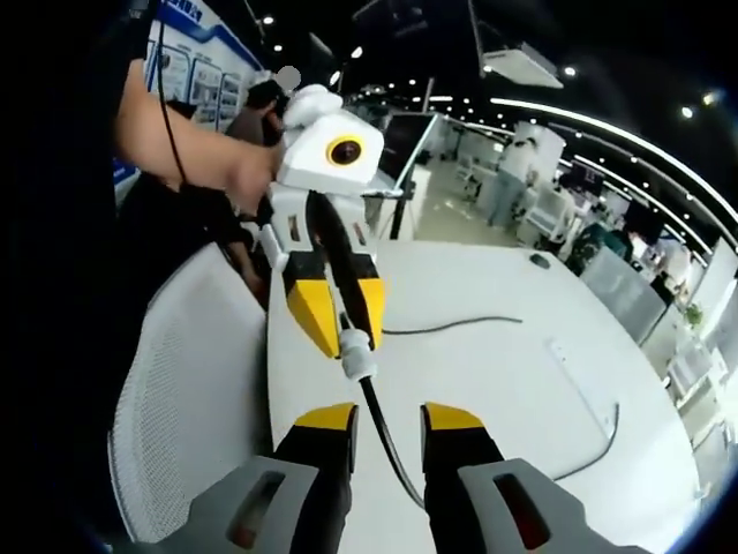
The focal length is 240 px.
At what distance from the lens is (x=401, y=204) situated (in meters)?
0.800

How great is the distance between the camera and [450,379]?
37.1 centimetres

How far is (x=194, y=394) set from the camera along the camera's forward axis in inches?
7.90

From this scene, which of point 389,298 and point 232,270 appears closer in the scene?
point 232,270

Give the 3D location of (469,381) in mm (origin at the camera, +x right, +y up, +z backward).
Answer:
(152, -160, -373)

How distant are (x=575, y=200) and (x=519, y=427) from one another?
3.504 metres

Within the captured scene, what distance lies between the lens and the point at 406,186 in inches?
28.80

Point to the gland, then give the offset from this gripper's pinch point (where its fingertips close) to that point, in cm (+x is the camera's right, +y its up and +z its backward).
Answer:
(355, 354), offset (-1.7, 2.7, 0.3)

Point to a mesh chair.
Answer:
(186, 394)

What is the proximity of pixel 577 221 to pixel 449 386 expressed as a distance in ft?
11.287

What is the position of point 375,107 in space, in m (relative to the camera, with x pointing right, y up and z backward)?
(-0.105, 3.833, -4.198)

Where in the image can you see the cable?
[383,433]

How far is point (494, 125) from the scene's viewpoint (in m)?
4.397

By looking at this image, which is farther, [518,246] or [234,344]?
[518,246]

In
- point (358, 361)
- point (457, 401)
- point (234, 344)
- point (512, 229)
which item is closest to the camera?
point (358, 361)

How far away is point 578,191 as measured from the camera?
2.332m

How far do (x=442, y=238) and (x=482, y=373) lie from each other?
8.360 ft

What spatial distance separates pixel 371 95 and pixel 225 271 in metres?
5.561

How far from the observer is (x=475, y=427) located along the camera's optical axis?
2.89 inches

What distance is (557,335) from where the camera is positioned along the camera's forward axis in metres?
0.513
